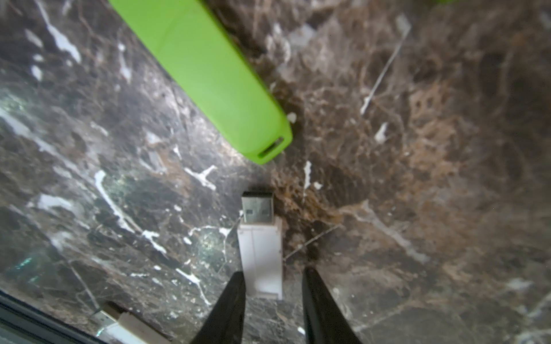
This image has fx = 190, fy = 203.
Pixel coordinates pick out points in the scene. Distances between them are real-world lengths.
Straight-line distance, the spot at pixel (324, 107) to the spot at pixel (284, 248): 0.060 m.
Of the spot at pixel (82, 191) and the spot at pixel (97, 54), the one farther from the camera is the spot at pixel (82, 191).
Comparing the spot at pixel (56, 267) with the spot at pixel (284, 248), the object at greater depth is the spot at pixel (56, 267).
